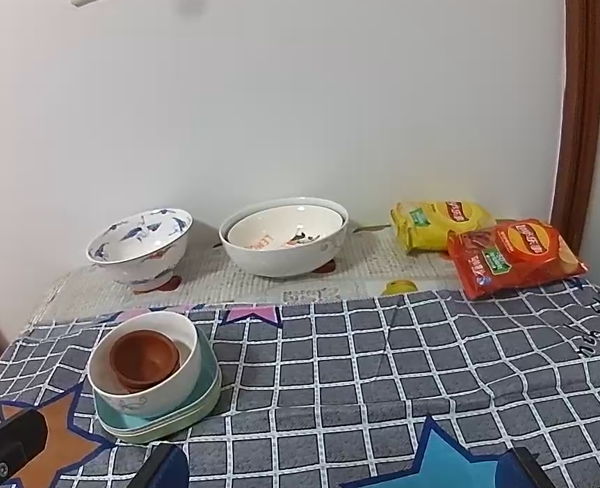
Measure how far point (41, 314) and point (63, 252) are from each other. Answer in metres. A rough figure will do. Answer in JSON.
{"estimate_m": 0.17}
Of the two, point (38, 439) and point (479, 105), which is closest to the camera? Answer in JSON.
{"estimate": "point (38, 439)"}
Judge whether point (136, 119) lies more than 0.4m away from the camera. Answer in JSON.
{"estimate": true}
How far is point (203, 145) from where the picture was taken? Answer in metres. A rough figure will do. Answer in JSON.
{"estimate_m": 0.71}
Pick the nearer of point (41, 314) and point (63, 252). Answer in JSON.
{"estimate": "point (41, 314)"}
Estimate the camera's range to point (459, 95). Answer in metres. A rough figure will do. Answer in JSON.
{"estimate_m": 0.68}
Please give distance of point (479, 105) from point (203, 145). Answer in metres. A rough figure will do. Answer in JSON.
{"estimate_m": 0.47}
